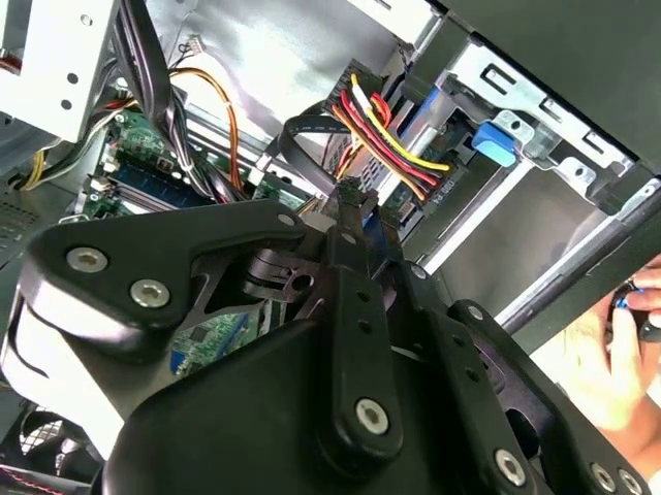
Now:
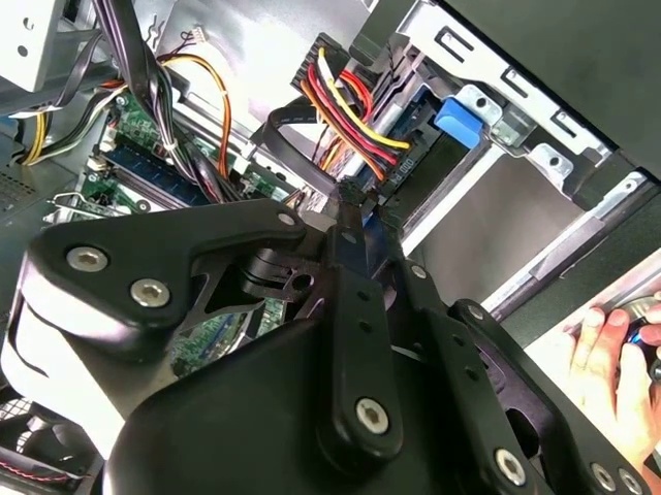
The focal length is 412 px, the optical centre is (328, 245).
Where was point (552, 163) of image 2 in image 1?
[577, 173]
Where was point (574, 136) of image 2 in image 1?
[602, 153]
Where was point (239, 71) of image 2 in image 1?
[239, 80]
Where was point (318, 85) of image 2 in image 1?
[355, 112]
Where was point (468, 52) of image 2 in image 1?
[510, 85]
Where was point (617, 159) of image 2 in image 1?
[638, 169]
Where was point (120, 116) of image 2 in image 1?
[119, 133]
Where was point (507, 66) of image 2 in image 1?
[545, 96]
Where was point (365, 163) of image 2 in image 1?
[401, 182]
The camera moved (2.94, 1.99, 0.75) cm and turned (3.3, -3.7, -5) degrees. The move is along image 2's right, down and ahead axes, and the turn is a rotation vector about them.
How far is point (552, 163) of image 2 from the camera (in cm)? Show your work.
Same point in image 1: (577, 173)
Lens distortion: small
With the camera's turn undone = (577, 173) rotated by (-3.3, 3.7, 5) degrees = (617, 219)
Disparity in x = 617 - 552 = 65 px
Pixels from centre = 617 - 328 = 289 px
Depth = (focal length × move right - pixels from centre × move ahead) / disparity = (412 × 2.94 - 289 × 0.75) / 65 = (1211.28 - 216.75) / 65 = 994.53 / 65 = 15.3 cm
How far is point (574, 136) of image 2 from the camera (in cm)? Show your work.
Same point in image 1: (602, 153)
Lens distortion: small
With the camera's turn undone = (602, 153) rotated by (-3.3, 3.7, 5) degrees = (646, 200)
Disparity in x = 646 - 574 = 72 px
Pixels from centre = 646 - 328 = 318 px
Depth = (focal length × move right - pixels from centre × move ahead) / disparity = (412 × 2.94 - 318 × 0.75) / 72 = (1211.28 - 238.5) / 72 = 972.78 / 72 = 13.5 cm
